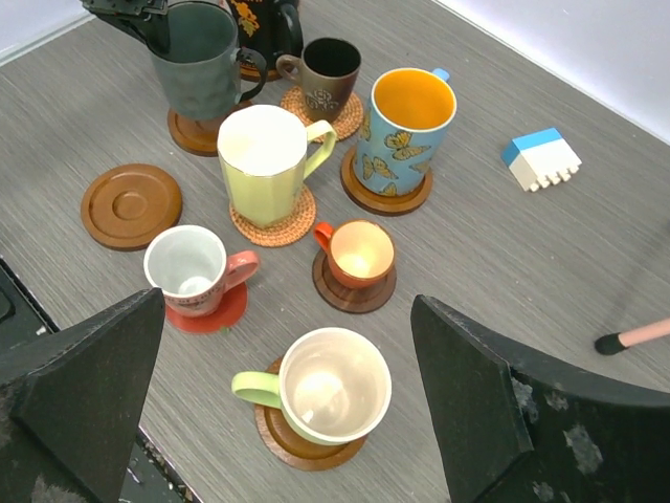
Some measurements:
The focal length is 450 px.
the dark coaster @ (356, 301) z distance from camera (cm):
46.6
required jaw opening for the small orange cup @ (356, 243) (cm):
6.6
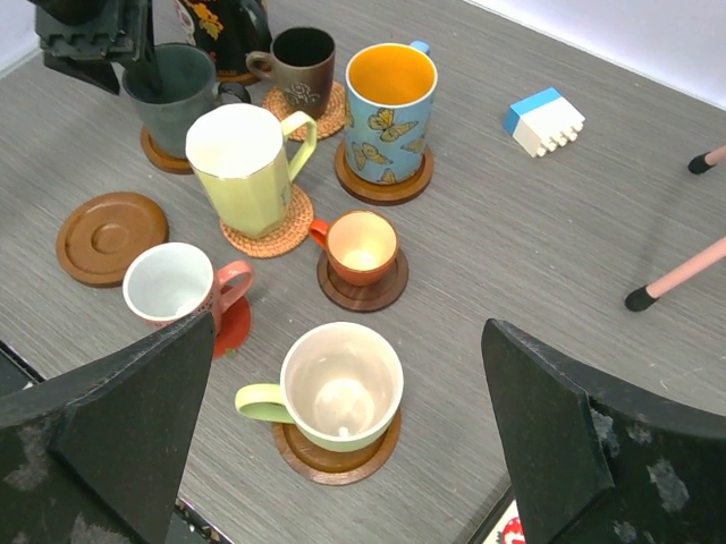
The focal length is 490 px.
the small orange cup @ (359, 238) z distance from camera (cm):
43.6
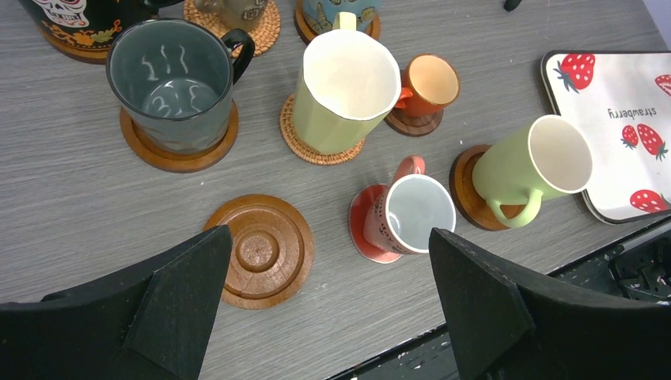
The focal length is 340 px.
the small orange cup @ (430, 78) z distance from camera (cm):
37.0
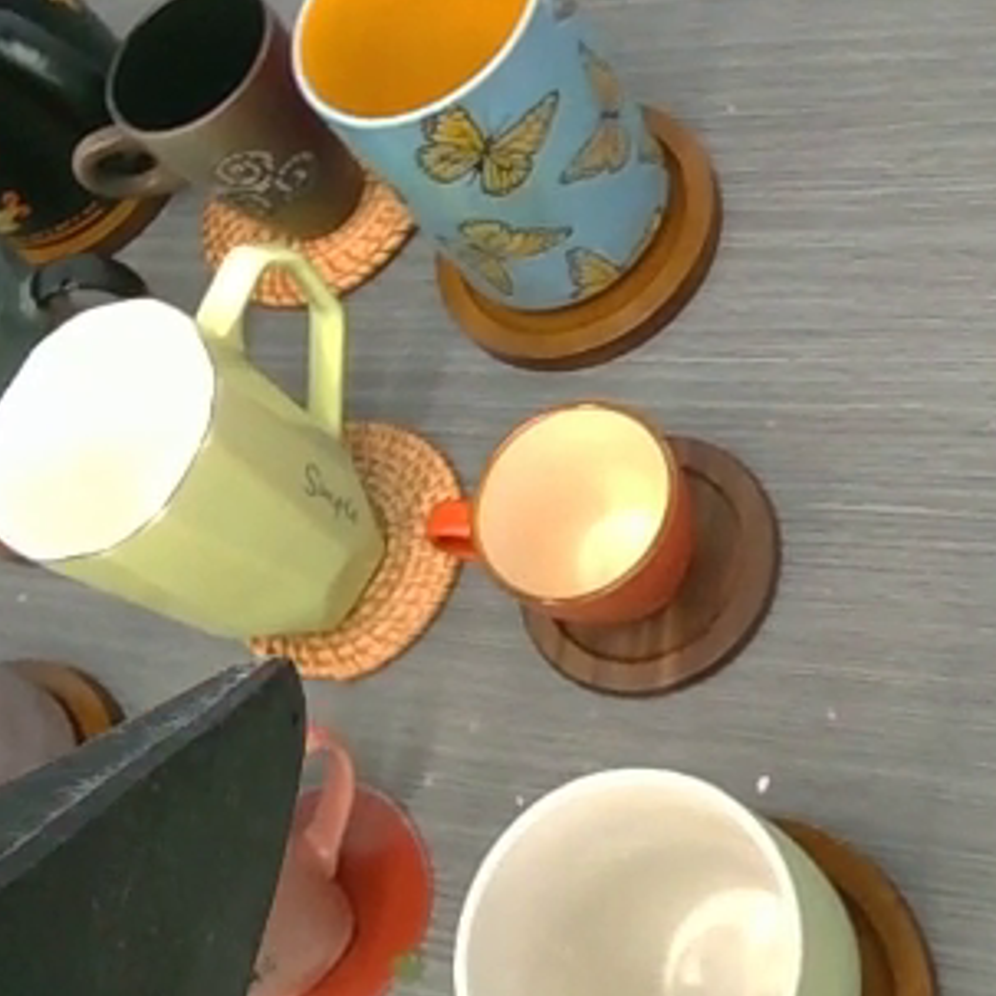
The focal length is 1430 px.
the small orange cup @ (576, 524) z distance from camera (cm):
41.3
